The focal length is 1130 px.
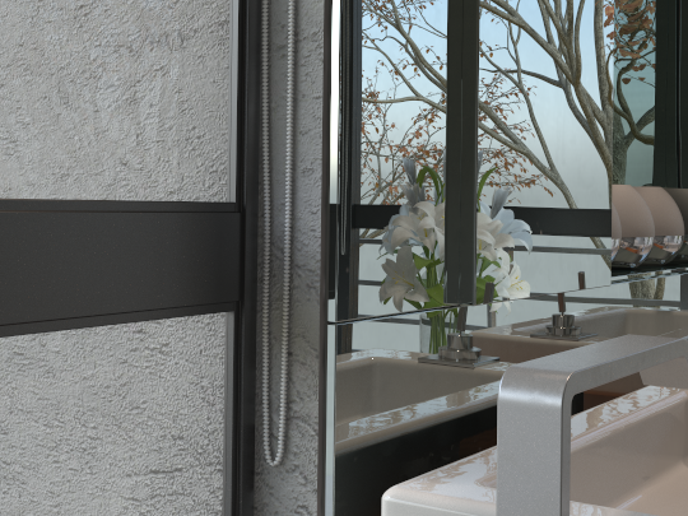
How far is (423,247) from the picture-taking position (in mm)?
1079

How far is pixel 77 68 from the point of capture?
5326mm

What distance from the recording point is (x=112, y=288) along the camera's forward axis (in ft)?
2.77

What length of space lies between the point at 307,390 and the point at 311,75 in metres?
0.27

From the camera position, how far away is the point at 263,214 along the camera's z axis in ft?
3.23

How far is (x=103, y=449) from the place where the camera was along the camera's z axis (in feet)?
16.4

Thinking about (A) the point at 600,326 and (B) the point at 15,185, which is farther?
(B) the point at 15,185

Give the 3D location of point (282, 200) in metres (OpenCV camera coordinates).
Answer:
(-0.05, -0.05, 0.97)

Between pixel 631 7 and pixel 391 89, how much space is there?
112cm

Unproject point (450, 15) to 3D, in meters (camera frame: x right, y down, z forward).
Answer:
(0.11, -0.24, 1.11)

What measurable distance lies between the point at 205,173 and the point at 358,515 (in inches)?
164

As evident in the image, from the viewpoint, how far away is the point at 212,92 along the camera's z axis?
5147 mm

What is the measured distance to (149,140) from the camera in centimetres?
523

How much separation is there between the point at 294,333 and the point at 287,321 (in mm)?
12

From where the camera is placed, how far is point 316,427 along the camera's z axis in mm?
961

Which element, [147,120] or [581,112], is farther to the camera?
[147,120]

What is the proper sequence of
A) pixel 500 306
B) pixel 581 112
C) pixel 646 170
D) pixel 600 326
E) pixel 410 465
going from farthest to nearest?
pixel 646 170 > pixel 600 326 > pixel 581 112 > pixel 500 306 > pixel 410 465

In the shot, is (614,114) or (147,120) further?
(147,120)

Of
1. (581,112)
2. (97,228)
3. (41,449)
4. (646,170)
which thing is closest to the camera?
(97,228)

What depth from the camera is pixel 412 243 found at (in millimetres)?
1060

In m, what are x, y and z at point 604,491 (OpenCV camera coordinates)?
(0.27, 0.24, 1.18)

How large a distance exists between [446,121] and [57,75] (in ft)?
14.7

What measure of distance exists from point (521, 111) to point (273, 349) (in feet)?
1.37
